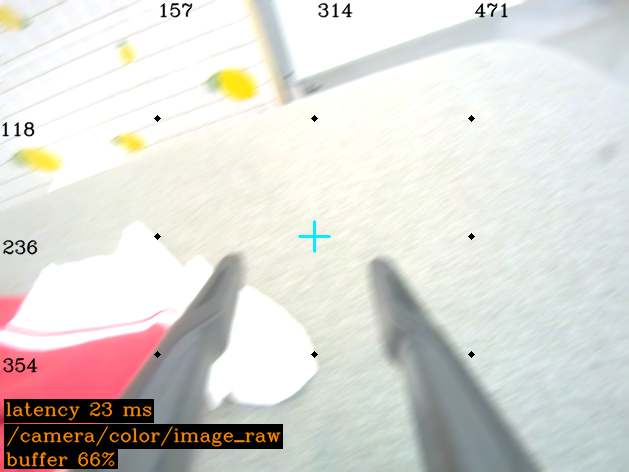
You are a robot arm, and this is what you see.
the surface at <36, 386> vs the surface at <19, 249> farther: The surface at <19, 249>
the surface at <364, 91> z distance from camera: 35.3 cm
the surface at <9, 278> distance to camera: 29.0 cm
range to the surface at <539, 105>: 27.9 cm
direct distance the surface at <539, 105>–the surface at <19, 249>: 51.8 cm
